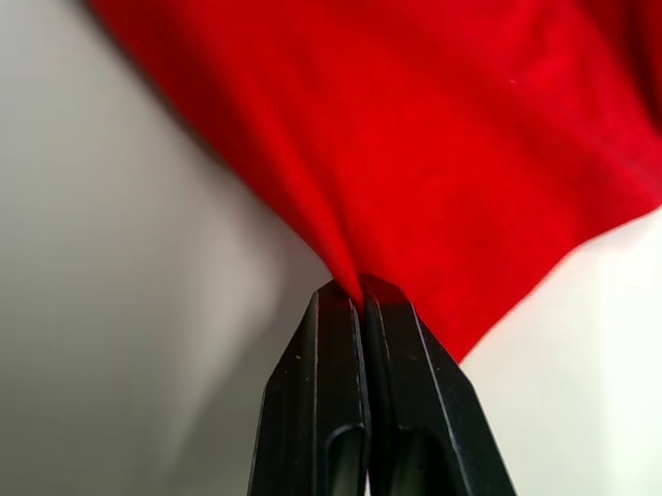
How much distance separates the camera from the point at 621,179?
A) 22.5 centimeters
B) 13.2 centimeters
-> B
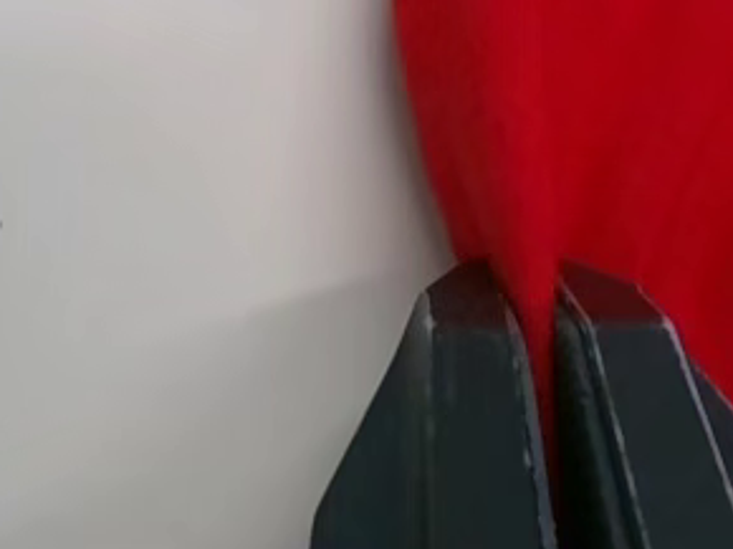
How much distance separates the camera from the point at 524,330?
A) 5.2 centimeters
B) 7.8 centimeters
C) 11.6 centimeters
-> B
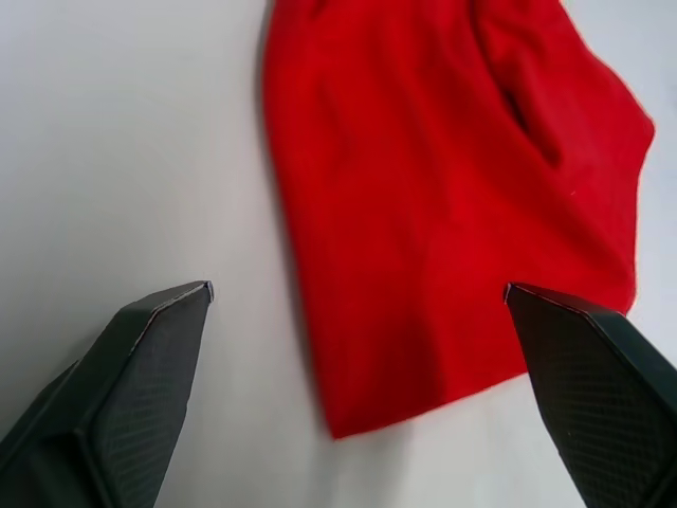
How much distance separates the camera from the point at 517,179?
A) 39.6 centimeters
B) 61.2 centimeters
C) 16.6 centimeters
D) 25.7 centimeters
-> C
